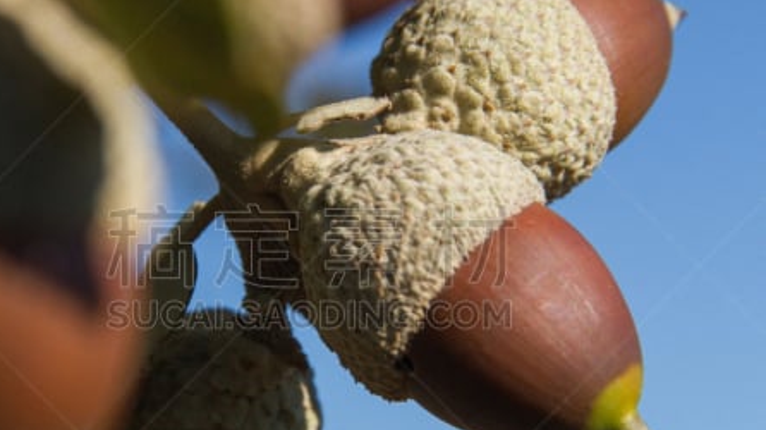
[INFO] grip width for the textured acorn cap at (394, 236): 17 mm
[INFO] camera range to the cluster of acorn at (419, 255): 154 mm
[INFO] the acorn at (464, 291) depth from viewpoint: 153 mm
